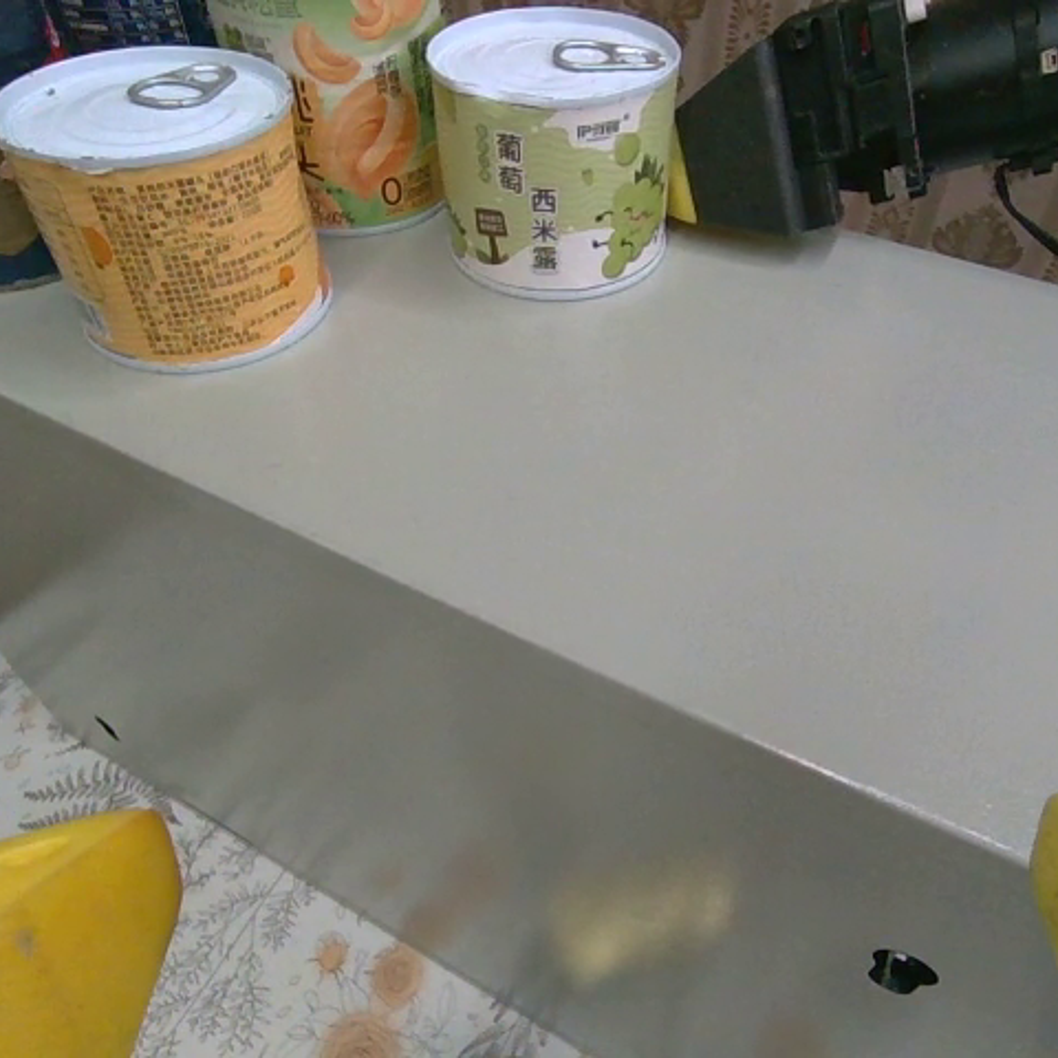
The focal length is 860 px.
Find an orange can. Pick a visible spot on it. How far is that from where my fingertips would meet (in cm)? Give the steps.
Where the fingertips would meet: at (603, 844), depth ≈ 9.4 cm
Orange can: at (162, 203), depth ≈ 21.0 cm
Ahead = object depth − fingertip depth = 21.0 − 9.4 = 11.6 cm
Right of the fingertips ≈ -10.7 cm
Down from the fingertips ≈ -11.5 cm
Distance = √(ahead² + right² + down²) = √(11.6² + (-10.7)² + (-11.5)²) = 19.5 cm
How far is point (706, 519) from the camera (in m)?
0.211
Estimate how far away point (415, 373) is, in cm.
24.7
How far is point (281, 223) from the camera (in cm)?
23.5
